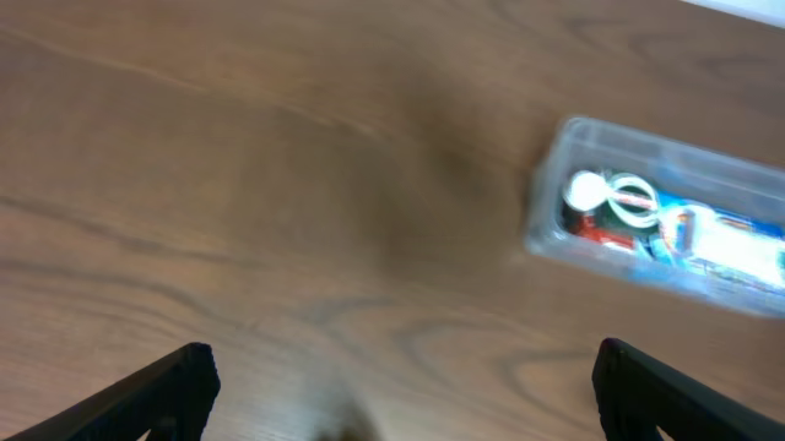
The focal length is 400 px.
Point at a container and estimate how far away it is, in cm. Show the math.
Position in the image: (658, 212)
Opposite edges: (648, 285), (687, 144)
Apparent span = sqrt((687 - 648)**2 + (285 - 144)**2) = 146 px
Physical span ~ 15.9 cm
Depth = focal length * physical span / apparent span = 400 * 15.9 / 146 = 43.6 cm
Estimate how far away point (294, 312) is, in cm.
41.4
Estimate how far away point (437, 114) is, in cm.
49.4
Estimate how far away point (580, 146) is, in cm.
41.3
